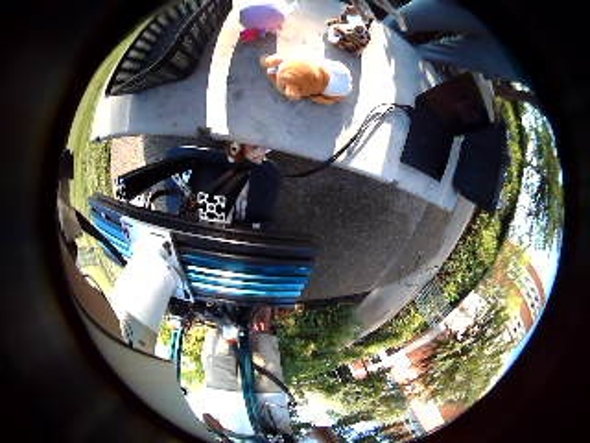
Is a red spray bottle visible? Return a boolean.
False

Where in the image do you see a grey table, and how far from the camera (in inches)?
277,111, 11.0 inches

